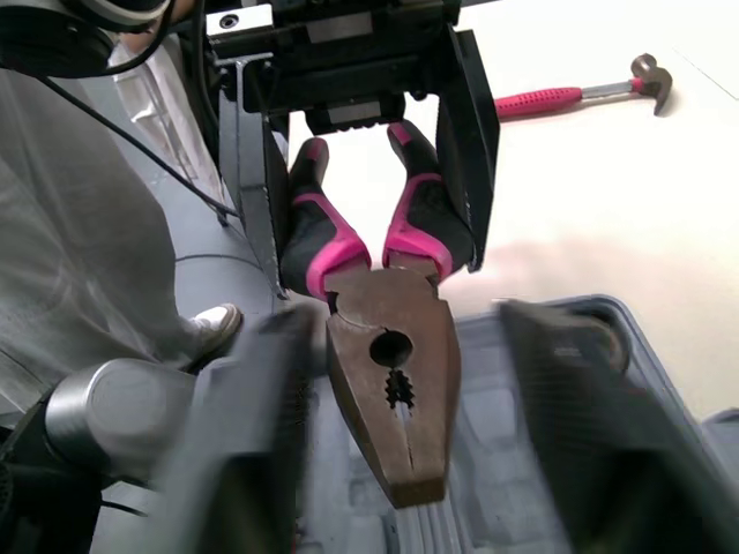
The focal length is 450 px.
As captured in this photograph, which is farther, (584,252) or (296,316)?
(584,252)

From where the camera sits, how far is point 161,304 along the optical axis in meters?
0.938

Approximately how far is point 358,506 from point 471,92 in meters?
0.187

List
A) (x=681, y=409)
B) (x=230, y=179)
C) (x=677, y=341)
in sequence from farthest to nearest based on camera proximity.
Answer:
(x=677, y=341)
(x=681, y=409)
(x=230, y=179)

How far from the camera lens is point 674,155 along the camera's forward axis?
341 millimetres

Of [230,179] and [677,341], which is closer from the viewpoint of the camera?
[230,179]

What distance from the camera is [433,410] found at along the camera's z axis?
0.261ft

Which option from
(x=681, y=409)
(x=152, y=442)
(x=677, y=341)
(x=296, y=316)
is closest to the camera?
(x=296, y=316)

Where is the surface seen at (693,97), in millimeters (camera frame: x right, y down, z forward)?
(275, -153, 383)

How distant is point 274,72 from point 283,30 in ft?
0.042

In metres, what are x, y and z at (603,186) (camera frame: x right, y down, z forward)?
(0.172, -0.067, 0.332)

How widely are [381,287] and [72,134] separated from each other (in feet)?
2.550

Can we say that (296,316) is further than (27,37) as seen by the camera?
No

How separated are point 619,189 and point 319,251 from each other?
293mm

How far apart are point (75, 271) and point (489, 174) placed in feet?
2.578

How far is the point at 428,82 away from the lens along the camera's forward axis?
6.02 inches

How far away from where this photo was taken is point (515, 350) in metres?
0.099

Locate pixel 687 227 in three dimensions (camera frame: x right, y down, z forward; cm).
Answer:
(20.9, -3.3, 29.6)

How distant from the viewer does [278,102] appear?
158mm

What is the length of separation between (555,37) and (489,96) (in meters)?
0.446

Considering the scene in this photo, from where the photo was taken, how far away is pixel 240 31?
132 mm

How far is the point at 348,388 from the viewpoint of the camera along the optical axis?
0.276 ft

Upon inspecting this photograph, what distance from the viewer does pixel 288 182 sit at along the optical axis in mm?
144
